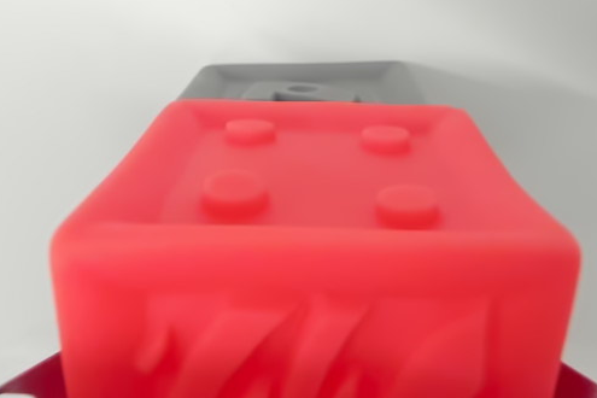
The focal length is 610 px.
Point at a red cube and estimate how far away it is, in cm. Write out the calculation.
Location: (277, 255)
Edge pixels: (52, 253), (578, 253)
Size in the image = 578 - 52 = 526 px
Real size: about 5.6 cm
Depth = focal length * real size / size in the image = 610 * 5.6 / 526 = 6.5 cm
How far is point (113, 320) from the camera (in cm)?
6.5
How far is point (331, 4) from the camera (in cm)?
15.8
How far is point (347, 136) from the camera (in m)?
0.095
